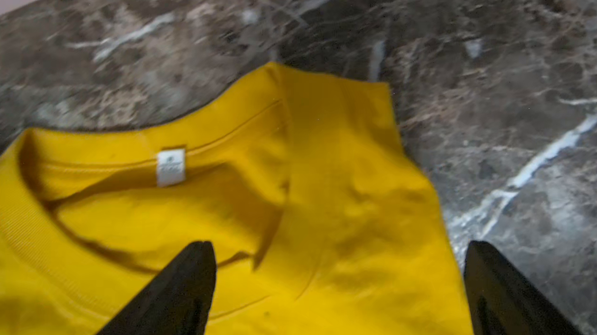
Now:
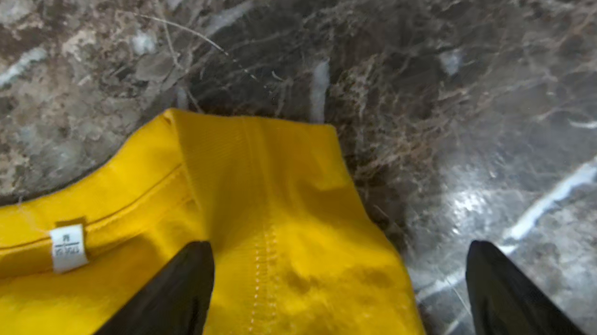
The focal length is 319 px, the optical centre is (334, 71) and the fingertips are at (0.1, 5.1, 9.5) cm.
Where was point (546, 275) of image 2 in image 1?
[539, 217]
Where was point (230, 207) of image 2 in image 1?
[313, 132]
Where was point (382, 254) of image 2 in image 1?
[420, 180]
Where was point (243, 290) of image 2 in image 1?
[317, 195]
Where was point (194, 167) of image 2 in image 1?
[290, 102]
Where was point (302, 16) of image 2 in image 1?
[368, 7]
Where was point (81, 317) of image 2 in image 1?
[183, 215]
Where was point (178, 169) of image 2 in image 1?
[270, 108]
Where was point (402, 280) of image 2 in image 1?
[434, 199]
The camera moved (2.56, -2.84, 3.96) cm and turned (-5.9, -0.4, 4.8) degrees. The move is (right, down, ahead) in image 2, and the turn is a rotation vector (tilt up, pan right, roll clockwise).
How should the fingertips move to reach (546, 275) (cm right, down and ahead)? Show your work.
Match in image 1: (539, 217)
Lens distortion: small
Corrected for the turn = (539, 217) rotated by (5.9, 0.4, -4.8) degrees = (544, 163)
Parallax in y = 163 - 275 = -112 px
Pixels from centre = 163 - 71 = 92 px
Depth = (focal length × move down - pixels from centre × move ahead) / parallax = (319 × (-2.84) - 92 × 3.96) / (-112) = (-905.96 - 364.32) / (-112) = -1270.28 / (-112) = 11.3 cm
Right of the camera ≈ 7.5 cm
Down from the camera ≈ 6.7 cm
Offset = (right, down, depth) - fingertips = (7.5, 6.7, 11.3) - (0.1, 5.1, 9.5) = (7.4, 1.6, 1.8) cm
If I closed now, would that point be between the fingertips? no
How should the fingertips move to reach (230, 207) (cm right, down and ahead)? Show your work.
Match in image 1: (313, 132)
Lens distortion: small
Corrected for the turn = (313, 132) rotated by (5.9, 0.4, -4.8) degrees = (319, 100)
Parallax in y = 100 - 207 = -107 px
Pixels from centre = 100 - 71 = 29 px
Depth = (focal length × move down - pixels from centre × move ahead) / parallax = (319 × (-2.84) - 29 × 3.96) / (-107) = (-905.96 - 114.84) / (-107) = -1020.8 / (-107) = 9.5 cm
Right of the camera ≈ -3.1 cm
Down from the camera ≈ 3.8 cm
Offset = (right, down, depth) - fingertips = (-3.1, 3.8, 9.5) - (0.1, 5.1, 9.5) = (-3.2, -1.3, 0.0) cm
If I closed now, would that point be between the fingertips? maybe
